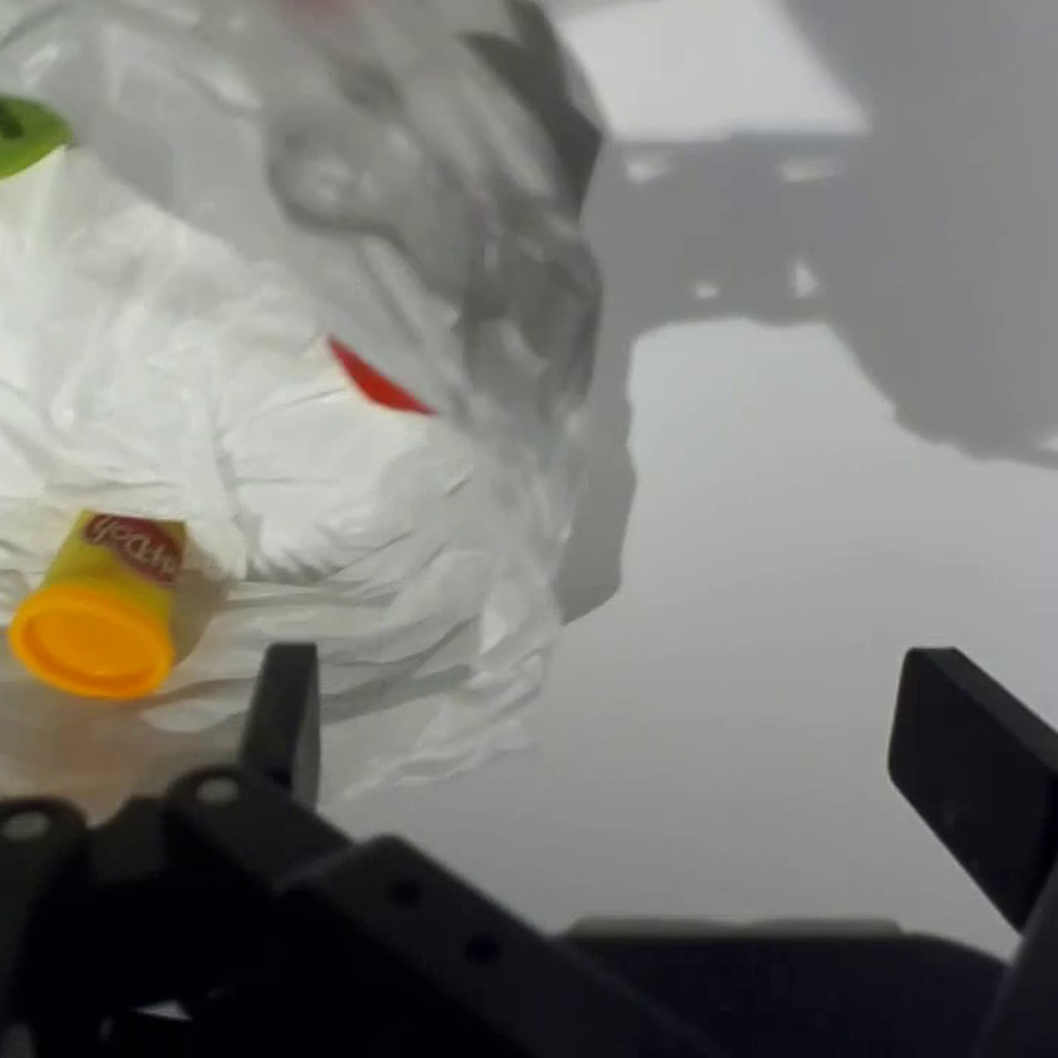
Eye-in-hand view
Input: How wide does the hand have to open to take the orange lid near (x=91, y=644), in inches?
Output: About 2.0 inches.
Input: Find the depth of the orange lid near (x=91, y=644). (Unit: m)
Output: Estimated at 0.347 metres.
